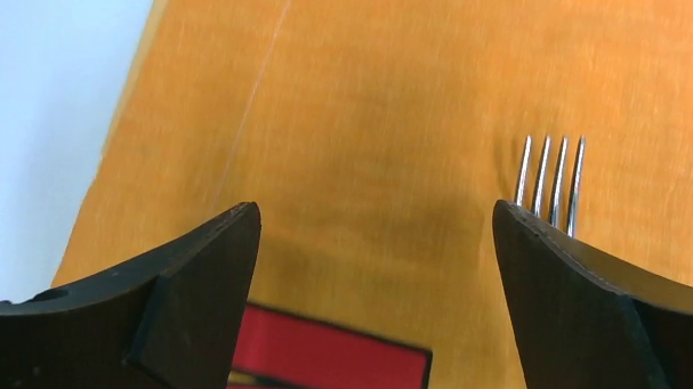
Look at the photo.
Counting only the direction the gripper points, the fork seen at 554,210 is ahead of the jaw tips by 0.7 centimetres.
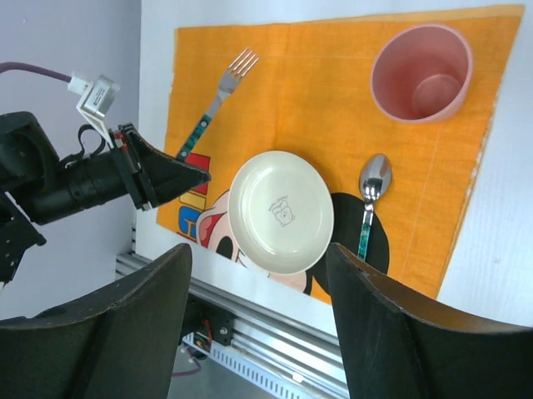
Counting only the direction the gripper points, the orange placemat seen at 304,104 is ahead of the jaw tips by 35.6 centimetres.
